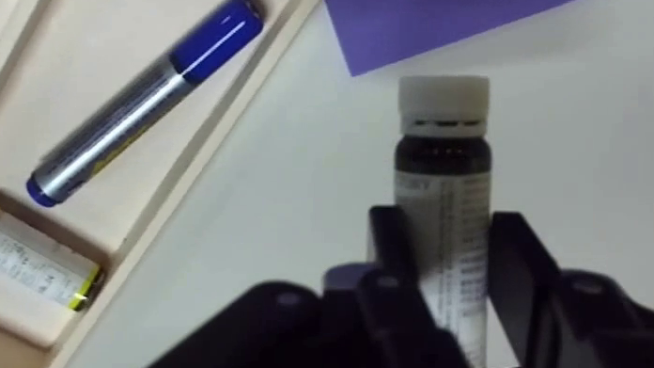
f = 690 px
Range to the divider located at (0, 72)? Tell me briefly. 10.8 inches.
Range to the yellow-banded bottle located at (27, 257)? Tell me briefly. 12.2 inches.
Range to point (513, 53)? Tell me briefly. 12.0 inches.
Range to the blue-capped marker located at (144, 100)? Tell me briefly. 11.2 inches.
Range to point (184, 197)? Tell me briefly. 12.9 inches.
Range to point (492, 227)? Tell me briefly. 6.5 inches.
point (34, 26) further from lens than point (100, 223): No.
